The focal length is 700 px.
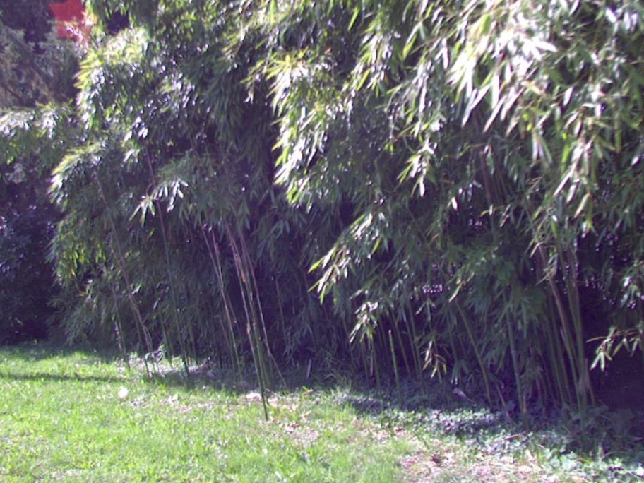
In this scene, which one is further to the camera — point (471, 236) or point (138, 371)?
point (138, 371)

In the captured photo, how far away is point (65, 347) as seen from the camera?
11.5 m

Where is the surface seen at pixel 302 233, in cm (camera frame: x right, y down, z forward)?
(-19, -8, 693)

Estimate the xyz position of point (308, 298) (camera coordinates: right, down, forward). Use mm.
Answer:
(-146, 611, 7804)

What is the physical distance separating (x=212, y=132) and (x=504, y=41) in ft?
18.3

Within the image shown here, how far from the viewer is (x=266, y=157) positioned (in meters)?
6.71

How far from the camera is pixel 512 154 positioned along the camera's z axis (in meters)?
4.70

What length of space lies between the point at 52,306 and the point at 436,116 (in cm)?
986

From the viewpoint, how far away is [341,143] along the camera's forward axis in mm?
5291

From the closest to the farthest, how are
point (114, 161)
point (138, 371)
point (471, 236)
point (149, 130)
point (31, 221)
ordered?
point (471, 236), point (149, 130), point (114, 161), point (138, 371), point (31, 221)

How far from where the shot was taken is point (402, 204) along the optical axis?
519cm

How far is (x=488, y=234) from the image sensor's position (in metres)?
5.64

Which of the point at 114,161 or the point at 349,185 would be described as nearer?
the point at 349,185

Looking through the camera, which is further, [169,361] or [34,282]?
[34,282]

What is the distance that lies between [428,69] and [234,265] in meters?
4.85

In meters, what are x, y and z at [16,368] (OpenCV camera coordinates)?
(-4.07, 1.64, 9.18)

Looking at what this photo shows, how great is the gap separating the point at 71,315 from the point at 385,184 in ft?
24.5

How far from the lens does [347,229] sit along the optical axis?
22.1ft

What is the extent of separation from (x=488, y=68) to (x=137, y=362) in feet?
24.8

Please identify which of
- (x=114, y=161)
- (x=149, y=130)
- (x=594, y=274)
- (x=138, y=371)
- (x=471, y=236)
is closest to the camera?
(x=594, y=274)

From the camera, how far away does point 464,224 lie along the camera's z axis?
550cm

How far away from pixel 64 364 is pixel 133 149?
141 inches

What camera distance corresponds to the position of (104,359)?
33.1ft
